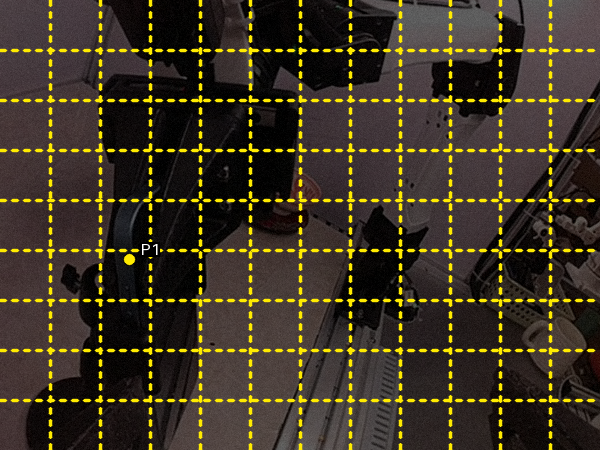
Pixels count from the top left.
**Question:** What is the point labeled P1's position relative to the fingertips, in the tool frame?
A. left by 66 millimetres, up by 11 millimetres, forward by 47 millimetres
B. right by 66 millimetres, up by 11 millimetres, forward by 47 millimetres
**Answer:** A

